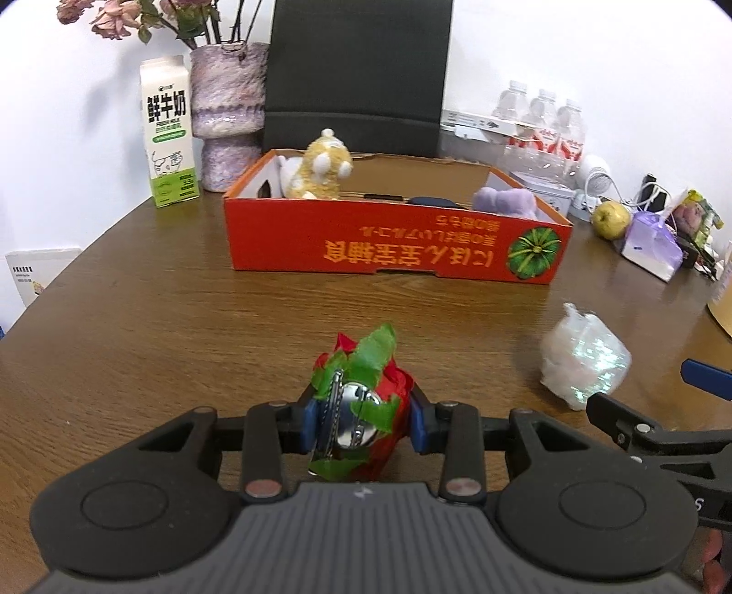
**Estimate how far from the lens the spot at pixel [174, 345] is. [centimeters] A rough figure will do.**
22 cm

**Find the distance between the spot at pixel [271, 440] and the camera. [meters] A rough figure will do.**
0.08 m

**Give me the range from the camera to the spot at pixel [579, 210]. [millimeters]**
560 mm

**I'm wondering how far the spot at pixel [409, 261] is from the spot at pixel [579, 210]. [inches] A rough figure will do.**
19 in

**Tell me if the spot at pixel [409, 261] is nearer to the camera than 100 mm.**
No

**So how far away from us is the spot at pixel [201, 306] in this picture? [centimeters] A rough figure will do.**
26 cm

